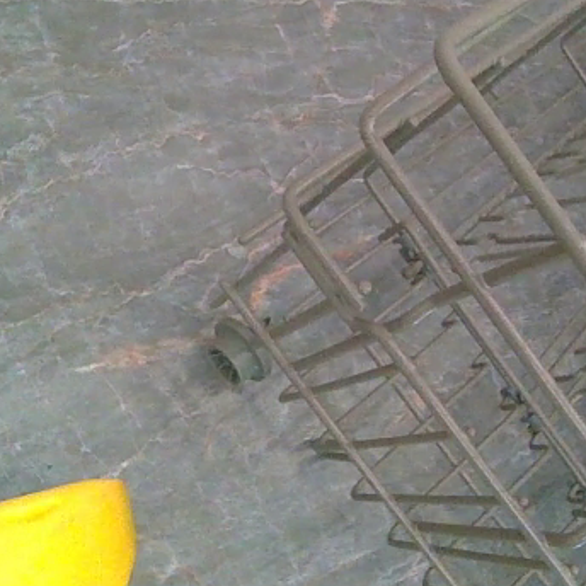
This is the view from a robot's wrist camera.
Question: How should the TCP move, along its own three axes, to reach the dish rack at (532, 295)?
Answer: right 9.4 centimeters, then down 15.1 centimeters, then forward 34.0 centimeters

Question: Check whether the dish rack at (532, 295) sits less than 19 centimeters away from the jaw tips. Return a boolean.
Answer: false

